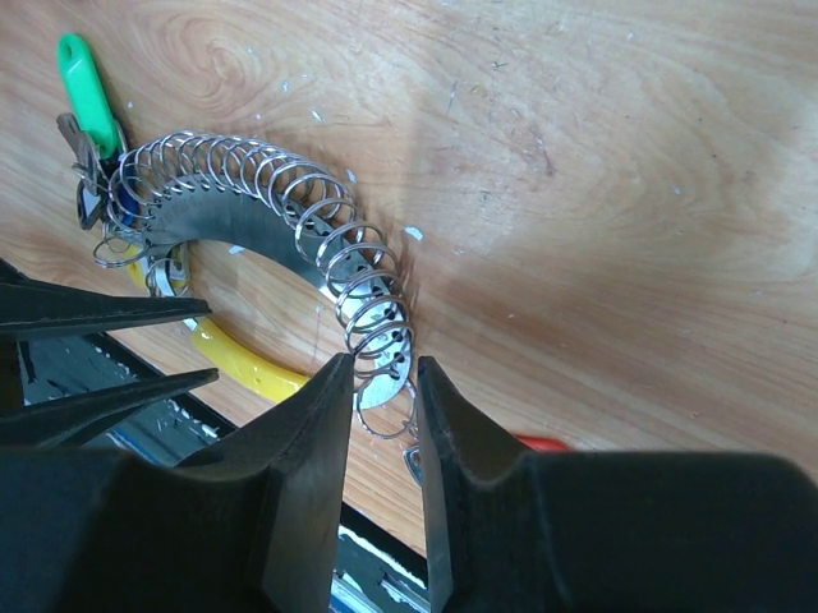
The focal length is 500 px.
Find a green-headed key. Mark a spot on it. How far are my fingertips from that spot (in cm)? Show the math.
Where the fingertips would meet: pixel (383, 368), depth ≈ 14.9 cm
Green-headed key: pixel (81, 78), depth ≈ 19.5 cm
Ahead = object depth - fingertip depth = 19.5 - 14.9 = 4.6 cm
Right of the fingertips ≈ -12.2 cm
Down from the fingertips ≈ -10.9 cm
Distance = √(ahead² + right² + down²) = √(4.6² + (-12.2)² + (-10.9)²) = 17.0 cm
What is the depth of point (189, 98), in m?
0.18
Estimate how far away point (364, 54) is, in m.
0.14
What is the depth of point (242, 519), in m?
0.05
